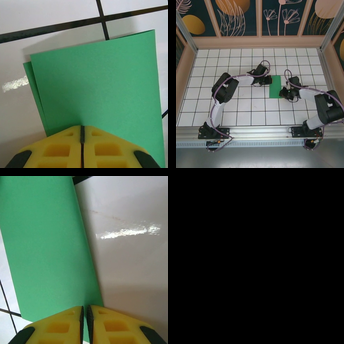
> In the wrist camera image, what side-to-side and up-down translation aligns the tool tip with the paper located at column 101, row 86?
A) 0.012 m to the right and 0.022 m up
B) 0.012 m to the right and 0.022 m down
A)
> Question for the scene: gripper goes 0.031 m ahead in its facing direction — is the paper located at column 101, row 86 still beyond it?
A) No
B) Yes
A)
